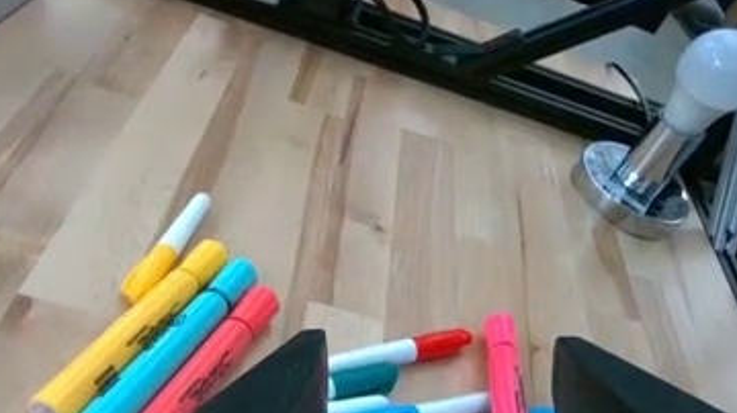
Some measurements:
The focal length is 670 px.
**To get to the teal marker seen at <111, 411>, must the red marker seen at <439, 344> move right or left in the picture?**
left

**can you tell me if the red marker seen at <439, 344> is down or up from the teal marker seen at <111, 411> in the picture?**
up

